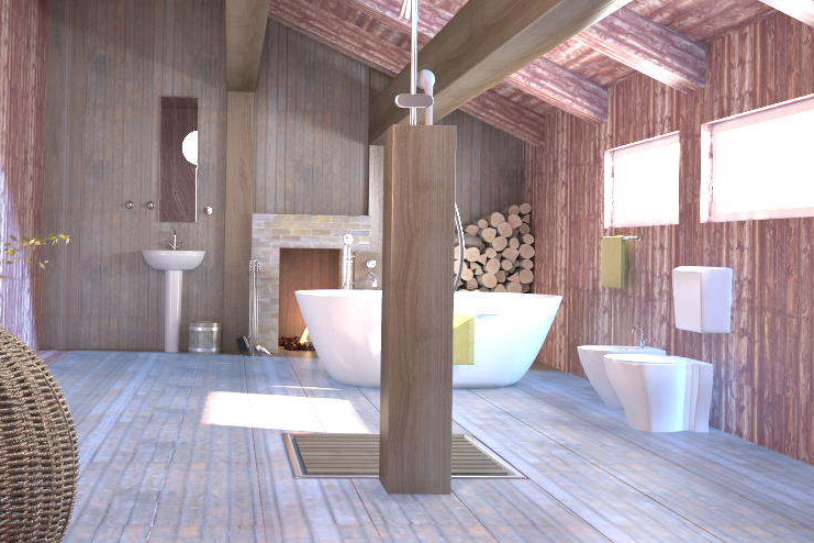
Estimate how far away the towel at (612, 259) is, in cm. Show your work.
Endpoints: (612, 236), (612, 287)
True size ≈ 36.1 cm
Size in the image = 287 − 236 = 51 px
Focal length ≈ 970 px
Distance from the camera = focal length × true size ÷ size in the image = 970 × 36.1 ÷ 51 = 686.6 cm
